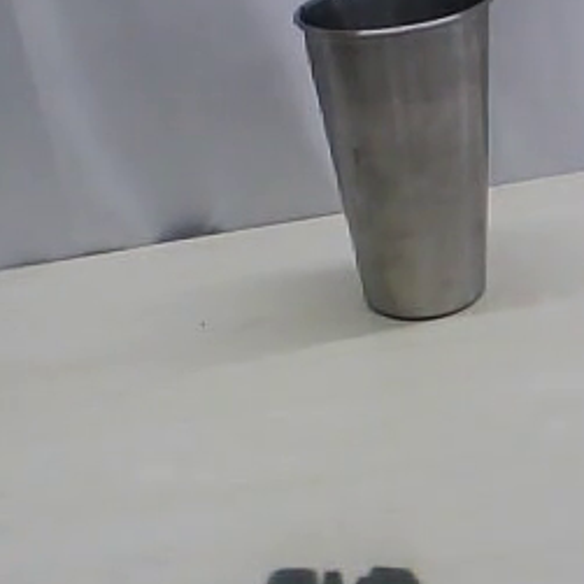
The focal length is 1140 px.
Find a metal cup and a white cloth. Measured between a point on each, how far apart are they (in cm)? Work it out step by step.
Metal cup: pixel (410, 147), depth ~ 50.6 cm
White cloth: pixel (38, 54), depth ~ 61.8 cm
Difference in the image plane ~ 20.8 cm
Depth difference = 61.8 - 50.6 = 11.2 cm
Distance = sqrt(difference in the image plane**2 + depth difference**2) = sqrt(20.8**2 + 11.2**2) = 23.6 cm
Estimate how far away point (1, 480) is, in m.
0.49
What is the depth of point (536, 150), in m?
0.69
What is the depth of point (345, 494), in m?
0.45
